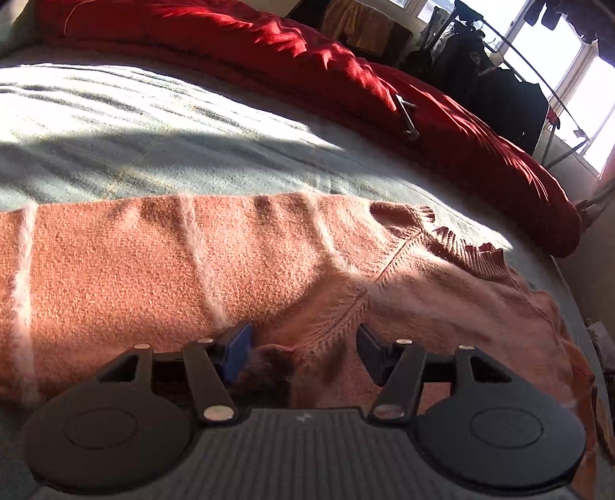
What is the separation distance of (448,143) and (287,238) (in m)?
0.486

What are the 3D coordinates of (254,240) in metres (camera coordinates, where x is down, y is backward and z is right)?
(-0.007, -0.194, -0.036)

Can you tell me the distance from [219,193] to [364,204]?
150 mm

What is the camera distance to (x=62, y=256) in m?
0.120

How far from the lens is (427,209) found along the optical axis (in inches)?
13.03

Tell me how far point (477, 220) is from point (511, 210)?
0.264 m

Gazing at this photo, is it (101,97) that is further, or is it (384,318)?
(101,97)

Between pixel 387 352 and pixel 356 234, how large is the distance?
0.157 m

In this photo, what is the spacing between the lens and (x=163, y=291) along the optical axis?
0.138m

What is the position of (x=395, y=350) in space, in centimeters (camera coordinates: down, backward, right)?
(3.7, -9.9, 3.3)

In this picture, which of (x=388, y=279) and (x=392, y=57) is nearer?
(x=388, y=279)

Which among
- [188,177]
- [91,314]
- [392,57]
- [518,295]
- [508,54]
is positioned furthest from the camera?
[508,54]

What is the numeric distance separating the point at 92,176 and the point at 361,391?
23.7 cm

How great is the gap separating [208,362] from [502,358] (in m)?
0.258

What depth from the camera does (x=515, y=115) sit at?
1280mm

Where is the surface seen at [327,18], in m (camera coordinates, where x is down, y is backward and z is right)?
(-1.195, -1.136, 0.105)

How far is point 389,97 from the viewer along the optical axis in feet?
1.622

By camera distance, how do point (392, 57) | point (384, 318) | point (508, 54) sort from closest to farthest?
point (384, 318), point (392, 57), point (508, 54)

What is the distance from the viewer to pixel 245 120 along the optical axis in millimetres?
339

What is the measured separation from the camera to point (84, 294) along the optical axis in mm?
114

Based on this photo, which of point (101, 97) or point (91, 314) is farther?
point (101, 97)

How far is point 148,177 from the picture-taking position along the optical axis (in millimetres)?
196

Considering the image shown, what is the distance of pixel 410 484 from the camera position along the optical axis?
0.126 ft
